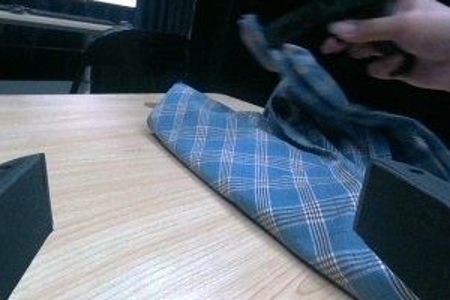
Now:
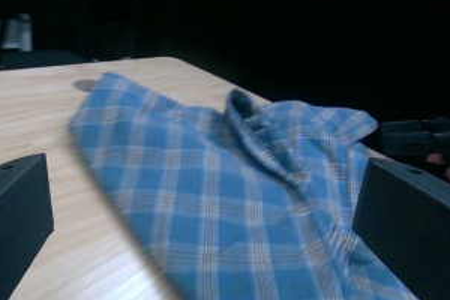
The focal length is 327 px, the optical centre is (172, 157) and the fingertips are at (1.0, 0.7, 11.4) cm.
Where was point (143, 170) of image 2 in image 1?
[208, 140]
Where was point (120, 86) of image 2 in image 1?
[187, 91]
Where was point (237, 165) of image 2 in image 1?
[281, 141]
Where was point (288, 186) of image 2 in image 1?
[322, 156]
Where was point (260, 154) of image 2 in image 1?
[299, 140]
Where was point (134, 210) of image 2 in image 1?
[202, 162]
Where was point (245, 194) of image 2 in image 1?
[288, 155]
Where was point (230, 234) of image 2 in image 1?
[278, 174]
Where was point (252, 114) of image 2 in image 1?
[290, 115]
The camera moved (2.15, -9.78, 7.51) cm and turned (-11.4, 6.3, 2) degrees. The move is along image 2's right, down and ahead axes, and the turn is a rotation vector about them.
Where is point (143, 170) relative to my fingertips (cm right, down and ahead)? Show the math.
Same point in image 1: (208, 140)
Lens distortion: small
With the camera's turn undone = (208, 140) rotated by (11.4, -6.3, -2) degrees = (171, 73)
Disparity in y = 73 - 170 = -97 px
Pixels from centre = 73 - 157 = -84 px
Depth = (focal length · move down - pixels from centre · move ahead) / disparity = (327 · (-9.78) - (-84) · 7.51) / (-97) = (-3198.06 - (-630.84)) / (-97) = -2567.22 / (-97) = 26.5 cm
Right of the camera = (x - centre x) · depth / focal length = (143 - 172) · 26.5 / 327 = -2.4 cm
Down from the camera = (y - centre y) · depth / focal length = (170 - 157) · 26.5 / 327 = 1.1 cm
From the fingertips = (right, down, depth) - fingertips = (-2.4, 1.1, 26.5) - (1.0, 0.7, 11.4) = (-3.4, 0.4, 15.1) cm
Would the fingertips close on that exact spot? no
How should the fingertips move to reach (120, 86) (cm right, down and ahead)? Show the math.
Same point in image 1: (187, 91)
Lens distortion: small
With the camera's turn undone = (187, 91) rotated by (11.4, -6.3, -2) degrees = (147, 19)
Disparity in y = 19 - 86 = -67 px
Pixels from centre = 19 - 157 = -138 px
Depth = (focal length · move down - pixels from centre · move ahead) / disparity = (327 · (-9.78) - (-138) · 7.51) / (-67) = (-3198.06 - (-1036.38)) / (-67) = -2161.68 / (-67) = 32.3 cm
Right of the camera = (x - centre x) · depth / focal length = (120 - 172) · 32.3 / 327 = -5.1 cm
Down from the camera = (y - centre y) · depth / focal length = (86 - 157) · 32.3 / 327 = -7.0 cm
From the fingertips = (right, down, depth) - fingertips = (-5.1, -7.0, 32.3) - (1.0, 0.7, 11.4) = (-6.1, -7.7, 20.9) cm
Would the fingertips close on that exact spot? no
